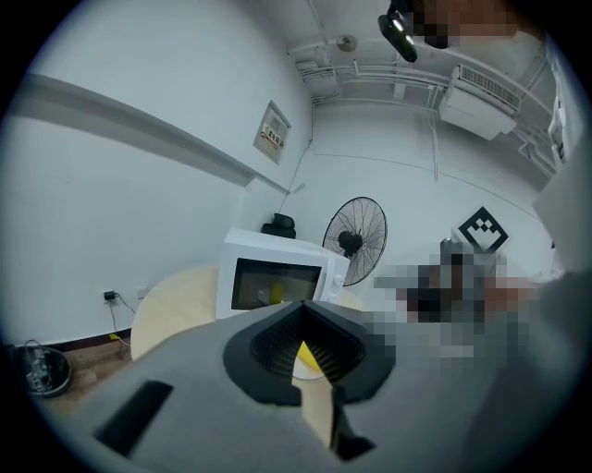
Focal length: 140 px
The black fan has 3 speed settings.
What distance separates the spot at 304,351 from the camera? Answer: 0.30 metres
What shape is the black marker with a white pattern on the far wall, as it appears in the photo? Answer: Diamond
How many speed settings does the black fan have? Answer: 3 speed settings
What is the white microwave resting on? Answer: The white microwave is resting on a round, light-coloured table.
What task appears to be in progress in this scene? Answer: The gripper appears to be handling a yellow item in front of a microwave.
